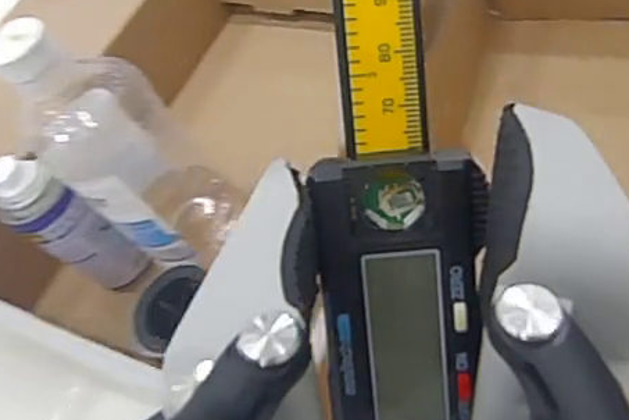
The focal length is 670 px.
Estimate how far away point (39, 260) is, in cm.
44.5
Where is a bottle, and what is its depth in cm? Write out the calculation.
Position in the image: (104, 132)
Endpoints: (62, 181), (157, 97)
Size in the image = √((157 - 62)² + (181 - 97)²) = 127 px
True size ≈ 6.3 cm
Distance from the camera = focal length · true size / size in the image = 670 · 6.3 / 127 = 33.2 cm
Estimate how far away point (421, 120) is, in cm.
12.0
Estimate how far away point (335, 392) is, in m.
0.123
